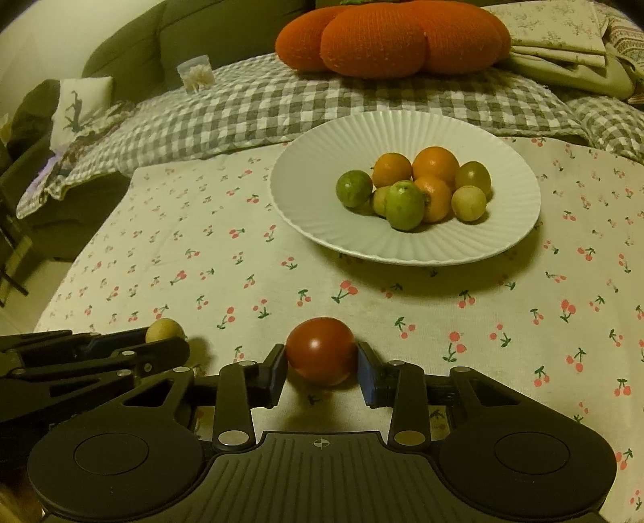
how far the red fruit @ (320, 350) from the spot at pixel (486, 374)
3.8 in
How much greater is the camera distance to the spot at pixel (312, 146) than to the red fruit @ (320, 350)?
5.3 in
depth of the spot at pixel (265, 130)
13.9 in
